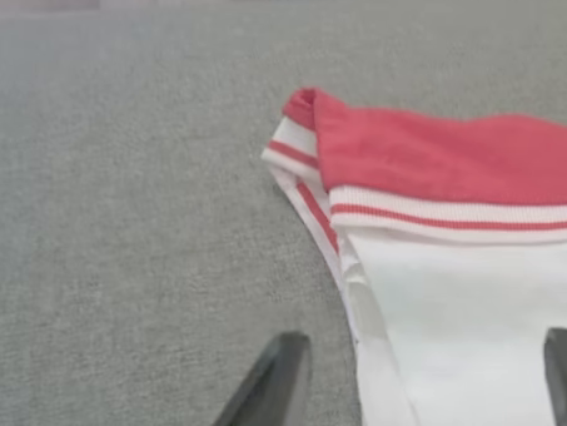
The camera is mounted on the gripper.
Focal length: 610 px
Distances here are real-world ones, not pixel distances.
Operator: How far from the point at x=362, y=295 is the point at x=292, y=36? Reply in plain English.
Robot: Close to 0.187 meters.
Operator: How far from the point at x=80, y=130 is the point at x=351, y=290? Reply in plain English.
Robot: Close to 0.143 meters.
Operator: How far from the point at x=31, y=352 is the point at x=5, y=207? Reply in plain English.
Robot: Close to 0.066 meters.
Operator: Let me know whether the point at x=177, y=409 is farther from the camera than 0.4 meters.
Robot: No
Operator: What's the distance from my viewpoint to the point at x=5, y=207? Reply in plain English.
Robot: It's about 0.234 meters away.
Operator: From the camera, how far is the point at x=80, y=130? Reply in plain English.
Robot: It's about 0.265 meters away.
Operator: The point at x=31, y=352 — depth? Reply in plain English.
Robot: It's 0.187 meters away.
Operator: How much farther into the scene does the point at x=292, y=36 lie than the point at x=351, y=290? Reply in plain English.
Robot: My estimate is 0.150 meters.
